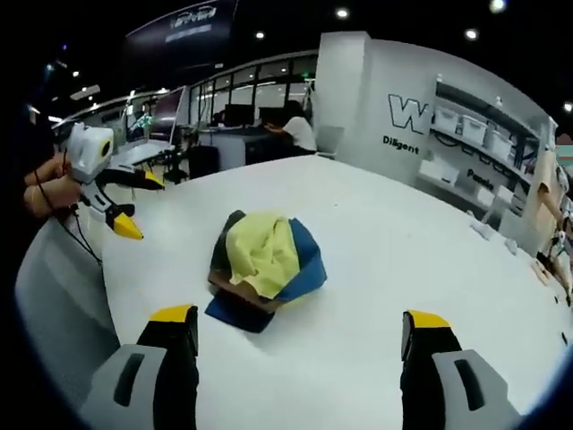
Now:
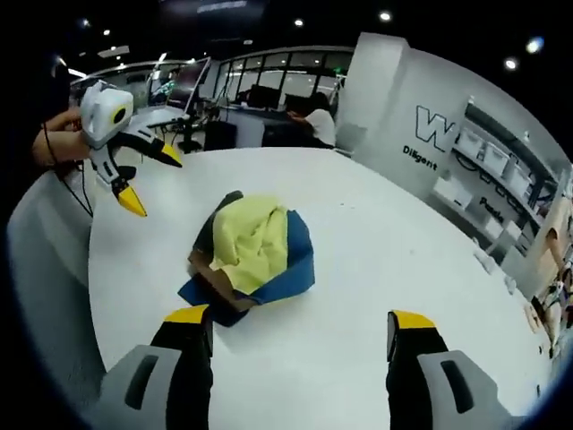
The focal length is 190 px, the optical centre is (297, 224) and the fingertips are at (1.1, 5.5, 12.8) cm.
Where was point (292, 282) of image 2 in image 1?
[307, 281]
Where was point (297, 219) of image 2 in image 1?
[299, 225]
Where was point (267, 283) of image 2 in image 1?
[285, 286]
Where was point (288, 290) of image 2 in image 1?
[304, 289]
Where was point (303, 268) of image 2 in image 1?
[314, 267]
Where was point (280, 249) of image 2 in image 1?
[290, 254]
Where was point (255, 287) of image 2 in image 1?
[276, 291]
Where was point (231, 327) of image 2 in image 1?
[261, 331]
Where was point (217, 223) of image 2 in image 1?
[229, 243]
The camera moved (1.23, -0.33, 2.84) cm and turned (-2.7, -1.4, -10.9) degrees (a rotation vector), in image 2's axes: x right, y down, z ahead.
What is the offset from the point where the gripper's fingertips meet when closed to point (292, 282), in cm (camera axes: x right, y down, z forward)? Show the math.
Same point in image 1: (307, 281)
Lens distortion: small
With the camera's turn undone = (307, 281) rotated by (2.7, 1.4, 10.9) degrees = (301, 273)
Parallax in x = 301 - 292 = 9 px, too small to triangulate
Depth ≈ 19.5 cm
Right of the camera ≈ -0.5 cm
Down from the camera ≈ 6.2 cm
Offset = (right, down, depth) - fingertips = (-0.5, 6.2, 19.5) - (1.1, 5.5, 12.8) = (-1.6, 0.7, 6.7) cm
Between the fingers? no
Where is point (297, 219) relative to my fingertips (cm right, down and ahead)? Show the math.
Same point in image 1: (299, 225)
Lens distortion: small
With the camera's turn undone = (299, 225) rotated by (2.7, 1.4, 10.9) degrees = (304, 217)
Parallax in x = 304 - 297 = 7 px, too small to triangulate
Depth ≈ 29.1 cm
Right of the camera = (x - centre x) · depth / focal length = (297 - 297) · 29.1 / 190 = 0.0 cm
Down from the camera = (y - centre y) · depth / focal length = (219 - 224) · 29.1 / 190 = -0.8 cm
Offset = (right, down, depth) - fingertips = (0.0, -0.8, 29.1) - (1.1, 5.5, 12.8) = (-1.1, -6.3, 16.3) cm
Between the fingers? no
